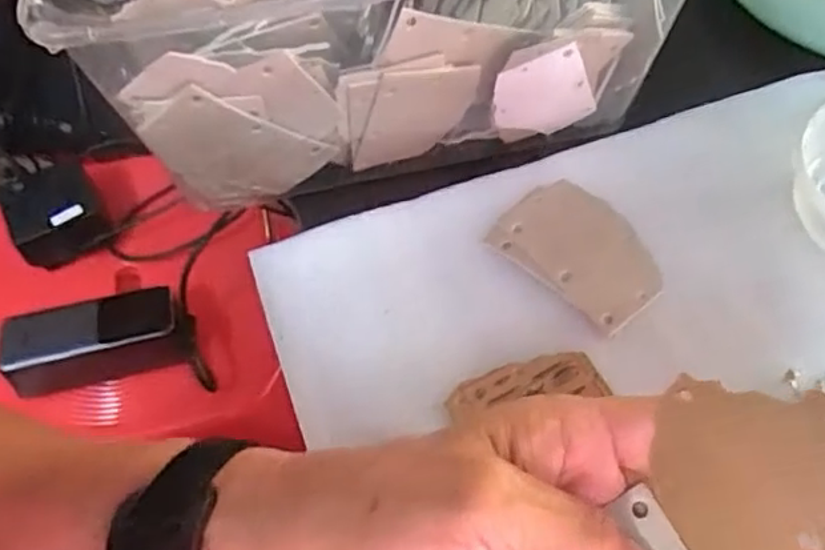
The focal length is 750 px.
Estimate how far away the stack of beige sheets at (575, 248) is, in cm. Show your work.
Edge pixels: (517, 201), (650, 302)
Actual size ≈ 8.6 cm
Apparent size = √((650 − 517)² + (302 − 201)²) = 167 px
Distance = focal length × actual size / apparent size = 750 × 8.6 / 167 = 38.6 cm
